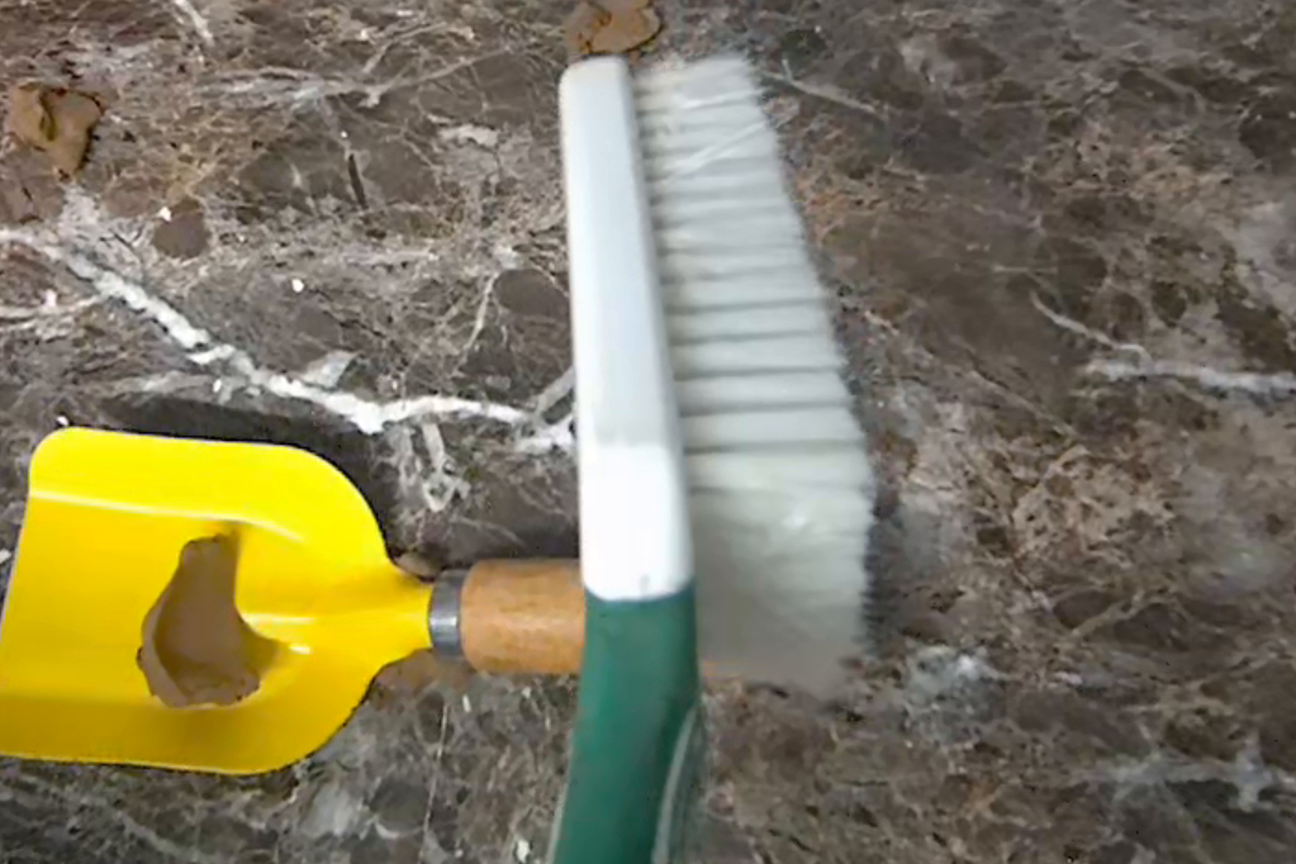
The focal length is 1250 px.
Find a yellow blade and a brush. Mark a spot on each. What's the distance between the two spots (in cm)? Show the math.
Yellow blade: pixel (130, 495), depth ≈ 29.0 cm
Brush: pixel (724, 442), depth ≈ 11.9 cm
Gap in the image plane ≈ 11.8 cm
Depth gap = 29.0 − 11.9 = 17.1 cm
Straight-line distance = √(gap in the image plane² + depth gap²) = √(11.8² + 17.1²) = 20.8 cm
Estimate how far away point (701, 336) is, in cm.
12.9
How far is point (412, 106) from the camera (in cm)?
33.5
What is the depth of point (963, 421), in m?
0.28
